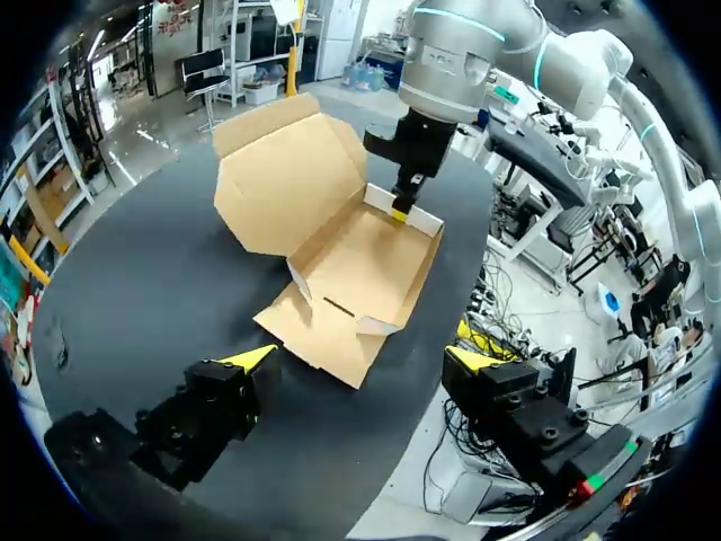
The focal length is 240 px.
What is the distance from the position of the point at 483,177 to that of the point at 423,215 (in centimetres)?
36.2

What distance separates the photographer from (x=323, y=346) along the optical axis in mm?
254

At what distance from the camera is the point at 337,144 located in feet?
1.02

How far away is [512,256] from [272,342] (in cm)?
174.6

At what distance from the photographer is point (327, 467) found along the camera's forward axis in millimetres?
180

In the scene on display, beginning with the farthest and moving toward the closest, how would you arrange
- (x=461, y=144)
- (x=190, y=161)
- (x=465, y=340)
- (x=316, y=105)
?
(x=461, y=144) > (x=465, y=340) > (x=190, y=161) > (x=316, y=105)

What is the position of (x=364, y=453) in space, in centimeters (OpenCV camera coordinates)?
(0.2, 20.3, 19.7)

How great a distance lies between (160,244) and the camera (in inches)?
10.83

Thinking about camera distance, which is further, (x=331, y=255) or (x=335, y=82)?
(x=335, y=82)

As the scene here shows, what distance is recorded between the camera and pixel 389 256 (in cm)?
34.3

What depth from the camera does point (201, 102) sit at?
2.18 meters

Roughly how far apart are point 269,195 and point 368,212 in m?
0.18

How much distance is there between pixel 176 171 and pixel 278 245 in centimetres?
37.4

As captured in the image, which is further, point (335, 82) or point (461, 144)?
point (335, 82)

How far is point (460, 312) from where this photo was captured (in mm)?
318

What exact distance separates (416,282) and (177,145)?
260.8 centimetres

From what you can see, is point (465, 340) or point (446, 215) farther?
point (465, 340)

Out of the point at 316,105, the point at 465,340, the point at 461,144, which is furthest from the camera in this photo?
the point at 461,144

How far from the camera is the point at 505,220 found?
1662 millimetres

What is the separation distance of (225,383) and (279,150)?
256 mm

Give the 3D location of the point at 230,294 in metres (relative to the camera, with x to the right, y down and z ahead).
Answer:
(-0.166, 0.038, 0.265)

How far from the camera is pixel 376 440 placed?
0.21 m

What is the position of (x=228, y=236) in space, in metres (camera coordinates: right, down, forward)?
(-0.198, -0.042, 0.310)
